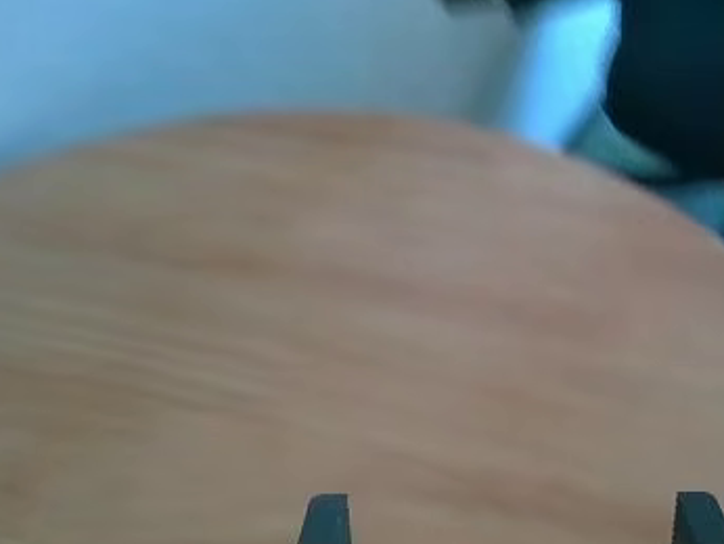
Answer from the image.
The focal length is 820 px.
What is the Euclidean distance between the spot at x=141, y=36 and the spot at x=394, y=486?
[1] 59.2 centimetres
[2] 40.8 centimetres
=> 2
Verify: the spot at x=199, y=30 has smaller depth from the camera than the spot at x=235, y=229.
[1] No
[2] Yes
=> 1
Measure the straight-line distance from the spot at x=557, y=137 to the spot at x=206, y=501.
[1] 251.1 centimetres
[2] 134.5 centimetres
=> 2
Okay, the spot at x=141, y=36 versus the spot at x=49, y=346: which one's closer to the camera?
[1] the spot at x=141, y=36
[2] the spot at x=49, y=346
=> 2
